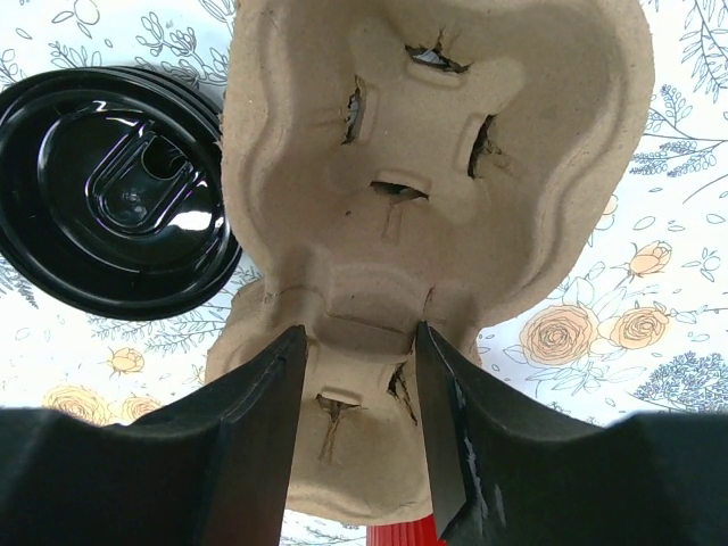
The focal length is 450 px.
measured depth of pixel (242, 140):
12 centimetres
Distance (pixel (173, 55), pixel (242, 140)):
8 centimetres
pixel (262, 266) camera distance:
14 centimetres
